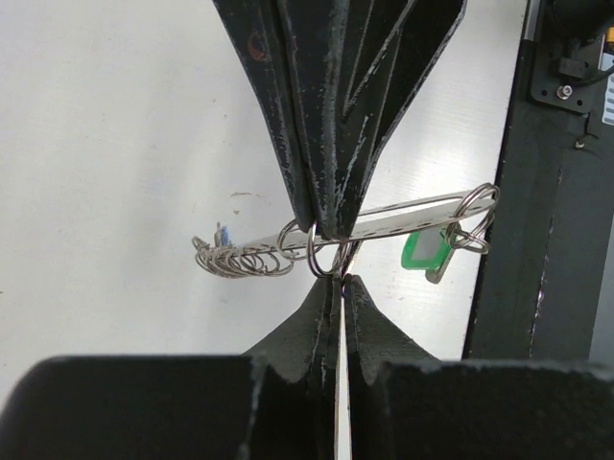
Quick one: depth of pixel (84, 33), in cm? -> 37.5 cm
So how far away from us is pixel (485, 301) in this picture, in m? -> 0.388 m
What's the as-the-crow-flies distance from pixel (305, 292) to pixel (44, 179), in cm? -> 24.1 cm
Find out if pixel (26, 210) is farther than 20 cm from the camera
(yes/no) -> Yes
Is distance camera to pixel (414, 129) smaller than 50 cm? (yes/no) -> Yes
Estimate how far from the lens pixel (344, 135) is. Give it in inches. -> 4.4 in
